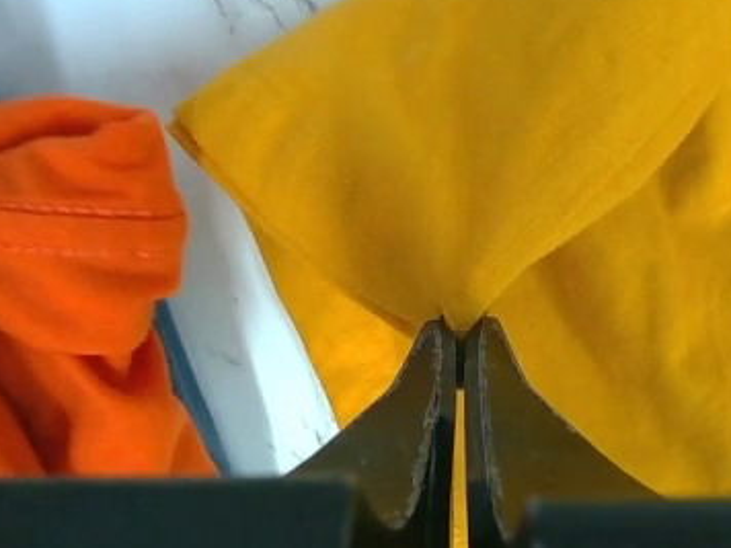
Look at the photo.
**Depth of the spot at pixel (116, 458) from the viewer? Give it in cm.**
17.9 cm.

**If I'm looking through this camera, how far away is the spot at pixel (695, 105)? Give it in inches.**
7.0 in.

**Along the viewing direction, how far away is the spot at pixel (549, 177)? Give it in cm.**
17.4 cm.

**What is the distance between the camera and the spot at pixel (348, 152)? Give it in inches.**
7.4 in.

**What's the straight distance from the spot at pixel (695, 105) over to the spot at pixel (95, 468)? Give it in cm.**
15.5 cm.

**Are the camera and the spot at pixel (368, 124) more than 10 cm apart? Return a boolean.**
True

